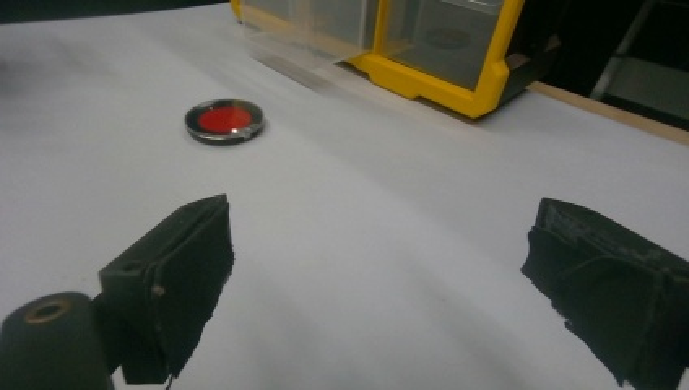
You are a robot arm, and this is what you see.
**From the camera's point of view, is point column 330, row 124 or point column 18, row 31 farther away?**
Point column 18, row 31

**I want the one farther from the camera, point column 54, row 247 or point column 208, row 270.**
Point column 54, row 247

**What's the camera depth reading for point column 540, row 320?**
Roughly 17.2 cm

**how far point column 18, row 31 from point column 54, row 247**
Roughly 38.8 cm

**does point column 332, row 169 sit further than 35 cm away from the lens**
No

